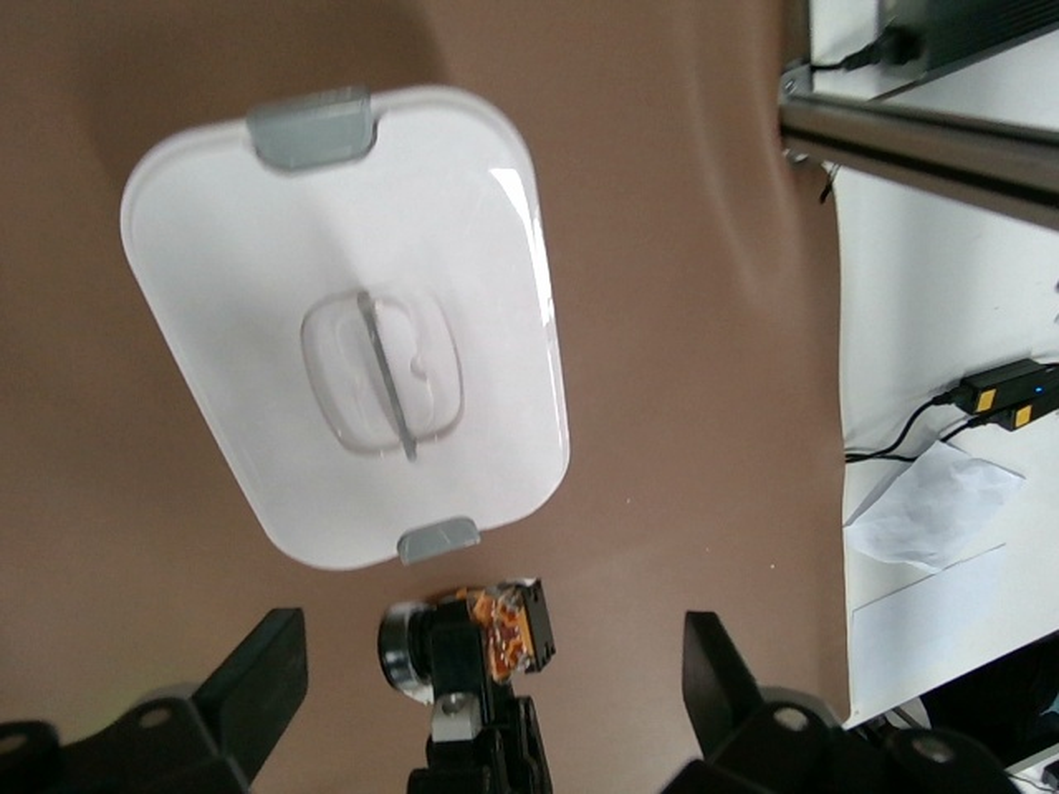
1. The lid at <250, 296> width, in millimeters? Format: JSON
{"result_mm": 240}
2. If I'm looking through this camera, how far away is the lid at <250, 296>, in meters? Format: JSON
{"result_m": 0.379}
